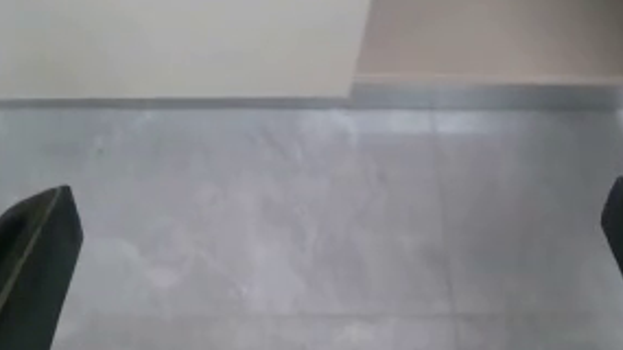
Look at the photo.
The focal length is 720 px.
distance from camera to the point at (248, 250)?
84.0 centimetres.
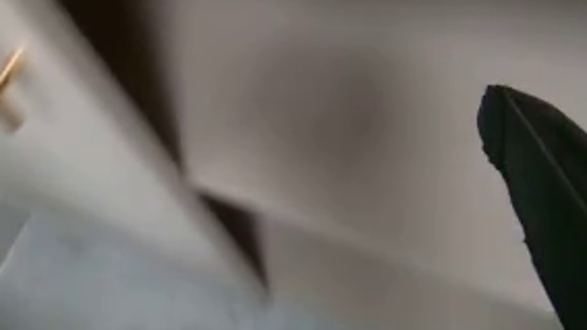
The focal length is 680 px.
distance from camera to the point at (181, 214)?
52.9 centimetres.
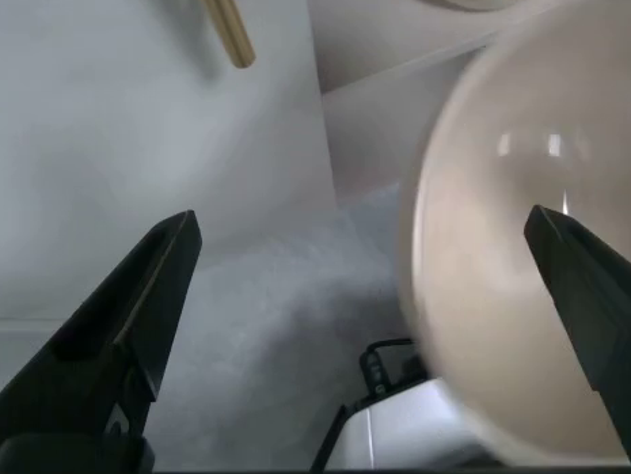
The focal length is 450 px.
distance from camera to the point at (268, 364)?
71.2 centimetres.
